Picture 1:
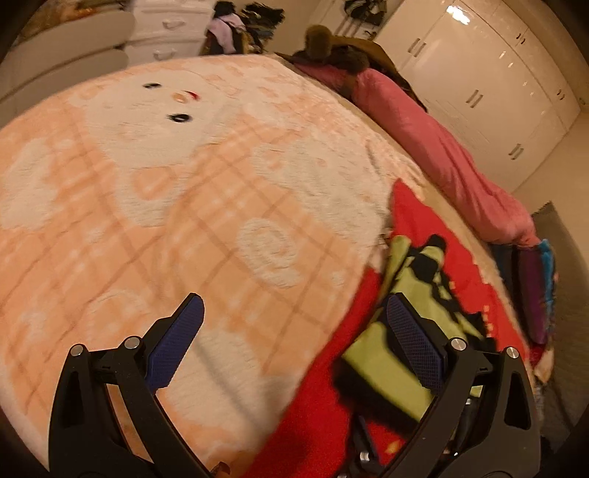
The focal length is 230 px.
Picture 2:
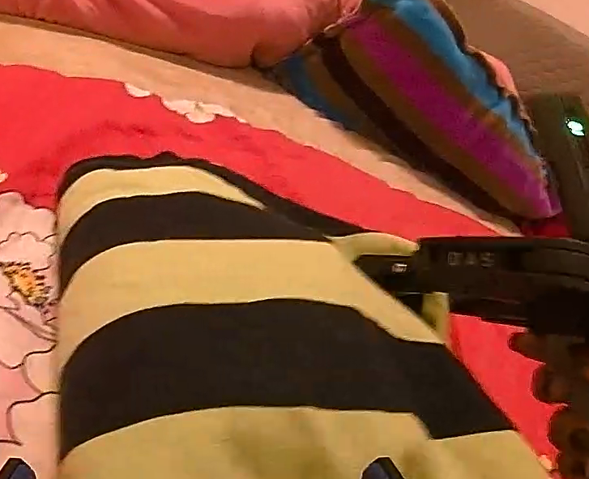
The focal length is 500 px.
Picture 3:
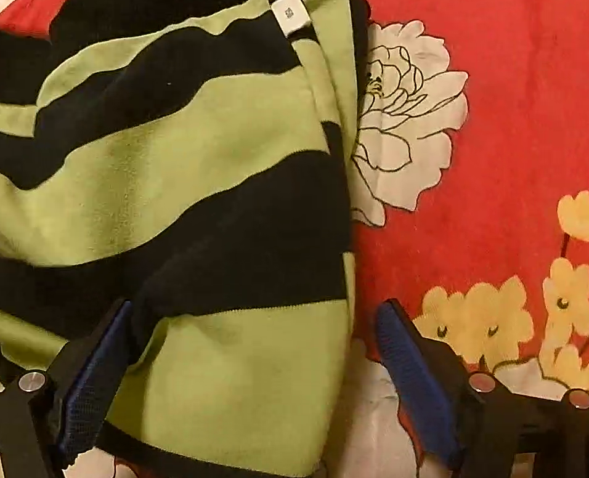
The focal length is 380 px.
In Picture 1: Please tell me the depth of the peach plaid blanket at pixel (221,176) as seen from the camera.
238 millimeters

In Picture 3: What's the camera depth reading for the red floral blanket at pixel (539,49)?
141 millimeters

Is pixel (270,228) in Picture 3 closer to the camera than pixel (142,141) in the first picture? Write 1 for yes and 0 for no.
1

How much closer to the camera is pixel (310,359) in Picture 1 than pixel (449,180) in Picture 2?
663 millimeters

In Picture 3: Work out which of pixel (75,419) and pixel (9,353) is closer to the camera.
pixel (75,419)

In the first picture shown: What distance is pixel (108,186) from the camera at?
164 millimeters

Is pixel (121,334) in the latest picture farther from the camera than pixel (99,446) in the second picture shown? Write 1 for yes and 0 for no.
0

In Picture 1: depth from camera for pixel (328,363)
167 millimeters

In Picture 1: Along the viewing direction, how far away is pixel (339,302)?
219 millimeters

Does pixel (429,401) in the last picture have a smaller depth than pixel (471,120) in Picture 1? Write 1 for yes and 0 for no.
1

